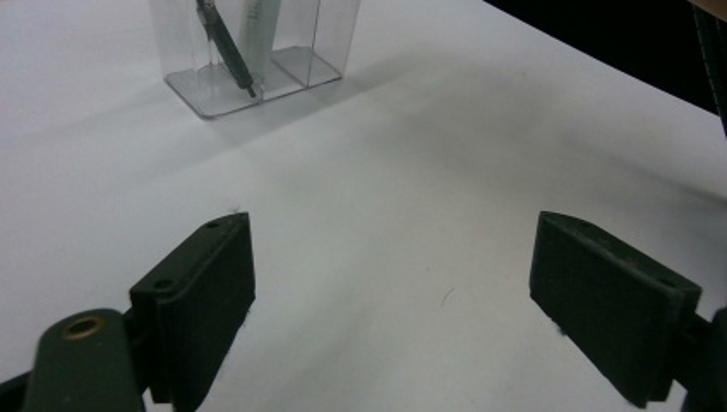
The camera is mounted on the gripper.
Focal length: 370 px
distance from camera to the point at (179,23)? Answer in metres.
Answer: approx. 0.204 metres
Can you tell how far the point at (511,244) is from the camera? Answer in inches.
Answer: approx. 9.0 inches
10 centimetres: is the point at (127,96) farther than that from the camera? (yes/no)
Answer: yes
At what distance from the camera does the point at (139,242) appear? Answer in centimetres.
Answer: approx. 17.2 centimetres
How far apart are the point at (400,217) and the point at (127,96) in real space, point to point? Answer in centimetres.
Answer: approx. 19.0 centimetres
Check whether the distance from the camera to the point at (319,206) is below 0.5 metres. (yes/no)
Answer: yes
